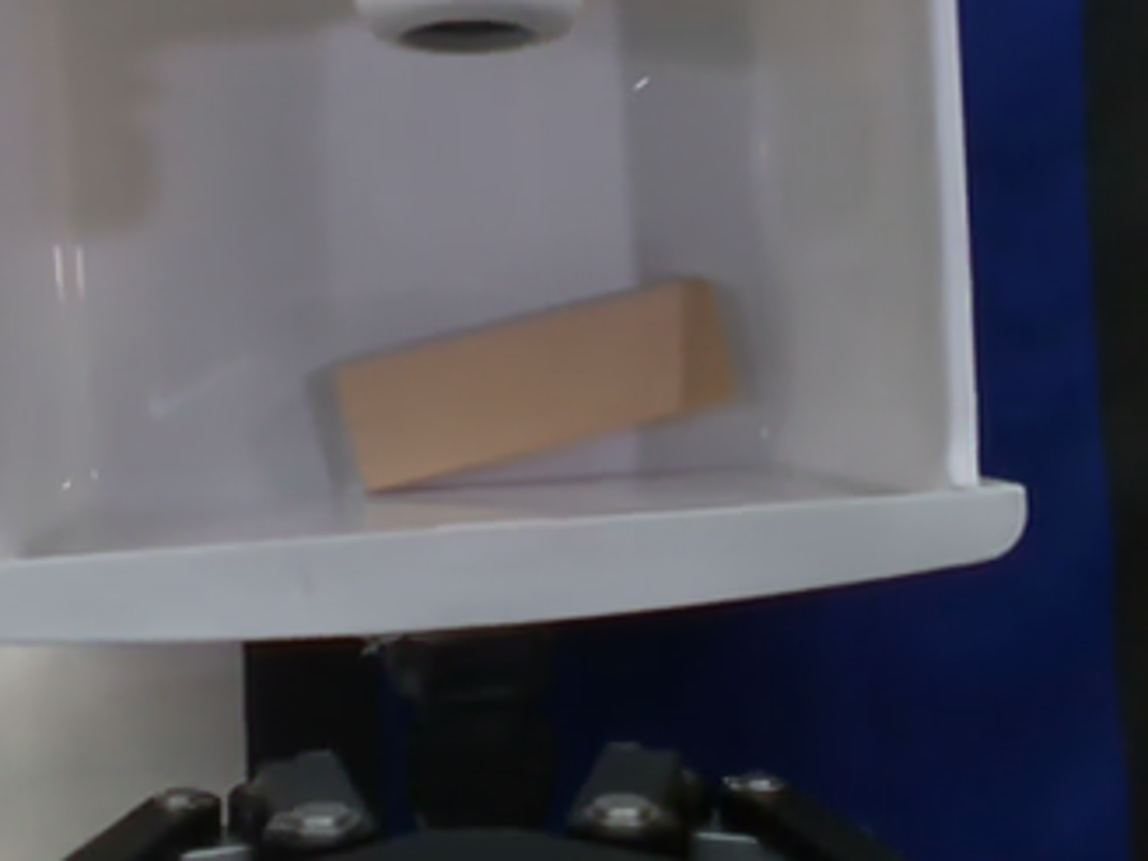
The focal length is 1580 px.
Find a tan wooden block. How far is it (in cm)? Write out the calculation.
Pixel: (537, 386)
Edge pixels: (343, 434), (726, 336)
Apparent size = √((726 − 343)² + (434 − 336)²) = 395 px
True size ≈ 8.1 cm
Depth = focal length × true size ÷ apparent size = 1580 × 8.1 ÷ 395 = 32.4 cm
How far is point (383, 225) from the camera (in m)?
0.327
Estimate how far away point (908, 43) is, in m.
0.261
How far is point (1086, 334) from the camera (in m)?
0.348
